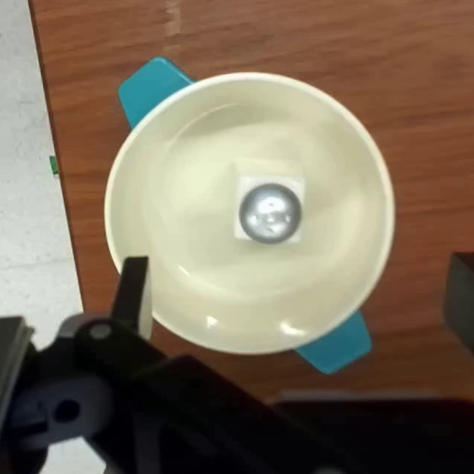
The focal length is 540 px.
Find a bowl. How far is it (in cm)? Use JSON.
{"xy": [204, 268], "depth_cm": 29.7}
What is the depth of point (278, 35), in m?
0.281
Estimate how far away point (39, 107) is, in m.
1.061
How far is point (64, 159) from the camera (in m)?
0.310
